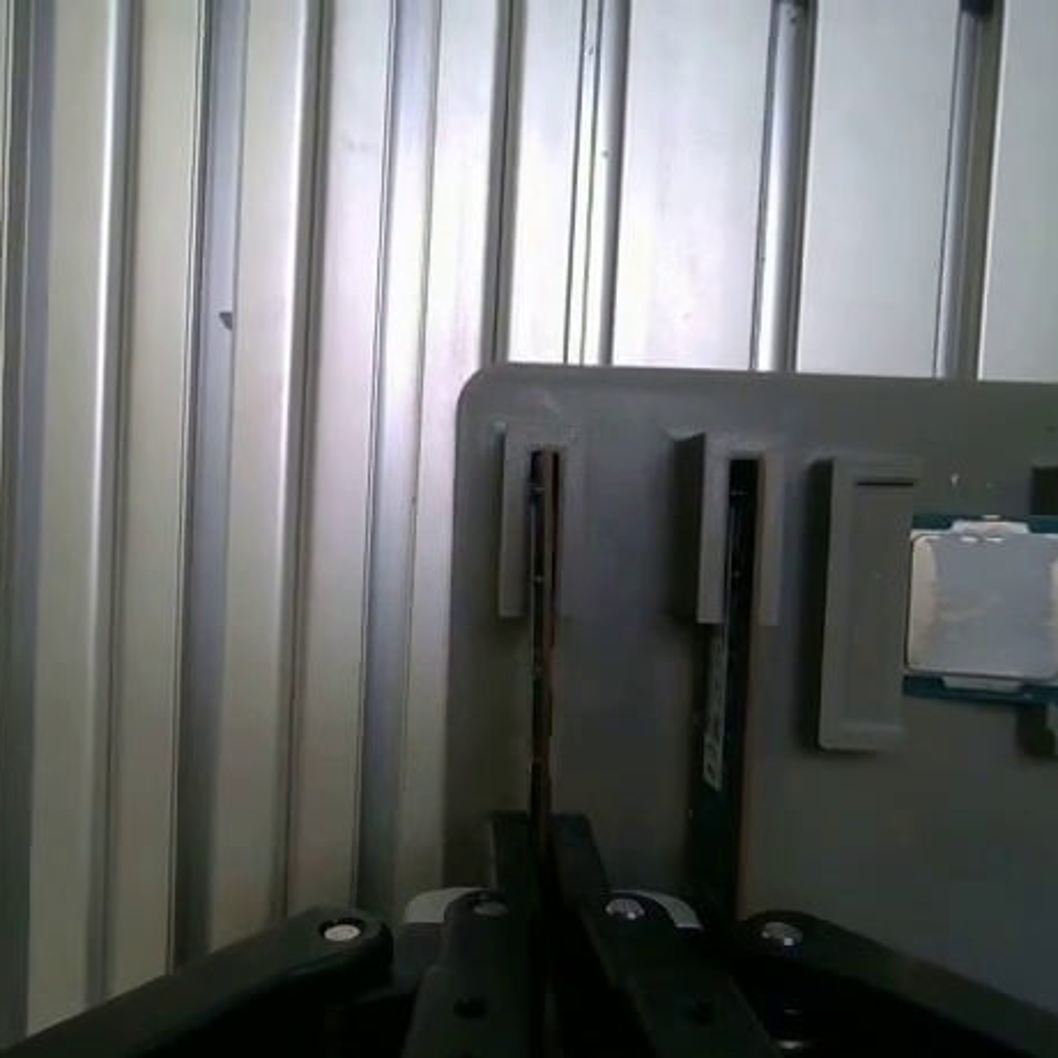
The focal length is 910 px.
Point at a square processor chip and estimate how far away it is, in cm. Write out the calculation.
Location: (1001, 585)
Edge pixels: (994, 701), (1004, 517)
Size in the image = √((1004 − 994)² + (701 − 517)²) = 184 px
Physical size ≈ 3.7 cm
Distance from the camera = focal length × physical size / size in the image = 910 × 3.7 / 184 = 18.3 cm
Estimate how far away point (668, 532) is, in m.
0.19
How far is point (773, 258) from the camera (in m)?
0.19
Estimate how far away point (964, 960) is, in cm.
19.0
